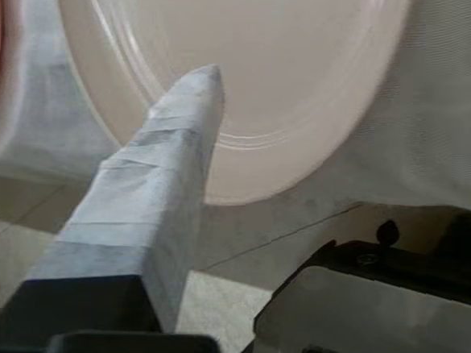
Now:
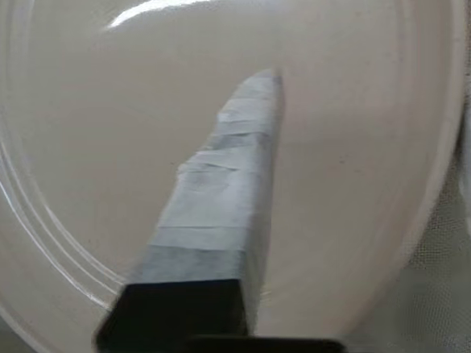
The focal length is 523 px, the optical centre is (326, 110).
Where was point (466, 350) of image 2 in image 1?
out of view
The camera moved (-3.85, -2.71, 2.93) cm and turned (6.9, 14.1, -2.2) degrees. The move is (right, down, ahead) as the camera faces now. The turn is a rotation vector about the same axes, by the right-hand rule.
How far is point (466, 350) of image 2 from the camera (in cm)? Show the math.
Match in image 1: out of view, so can't triangulate
Depth ≈ 16.3 cm
